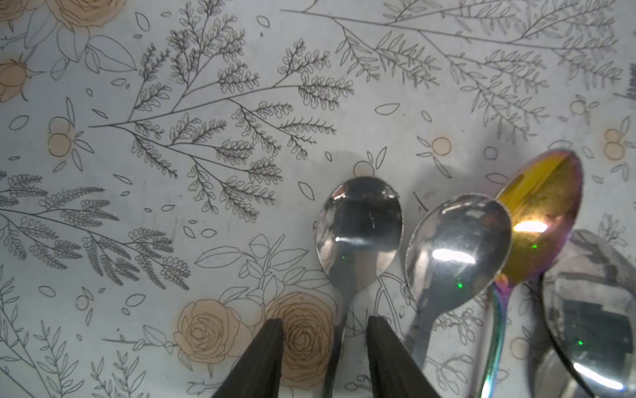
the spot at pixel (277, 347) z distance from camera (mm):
87
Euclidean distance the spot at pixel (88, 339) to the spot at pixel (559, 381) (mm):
204
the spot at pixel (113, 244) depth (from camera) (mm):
100
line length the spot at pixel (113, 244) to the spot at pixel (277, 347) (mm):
85
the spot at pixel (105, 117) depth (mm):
102
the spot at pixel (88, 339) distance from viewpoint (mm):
98
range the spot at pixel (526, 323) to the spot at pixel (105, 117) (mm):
207
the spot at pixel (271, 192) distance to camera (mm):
100
